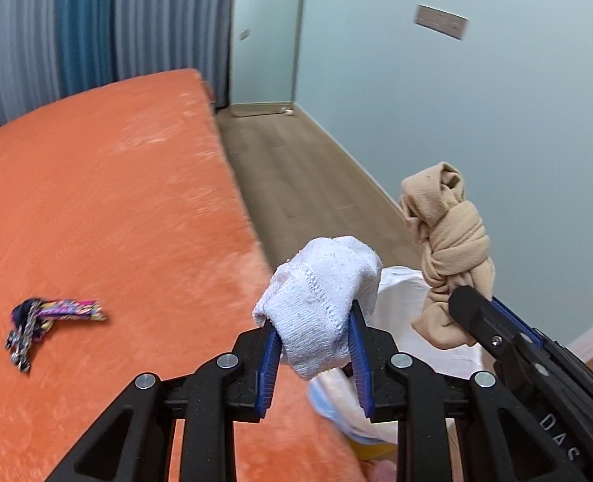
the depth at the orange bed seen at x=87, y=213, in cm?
about 46.0 centimetres
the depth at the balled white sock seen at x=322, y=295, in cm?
about 10.3 centimetres
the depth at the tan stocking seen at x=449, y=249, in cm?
about 12.3 centimetres
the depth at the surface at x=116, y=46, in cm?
about 118.7 centimetres
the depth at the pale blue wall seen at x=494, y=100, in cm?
about 65.8 centimetres
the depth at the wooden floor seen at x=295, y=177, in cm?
about 144.0 centimetres
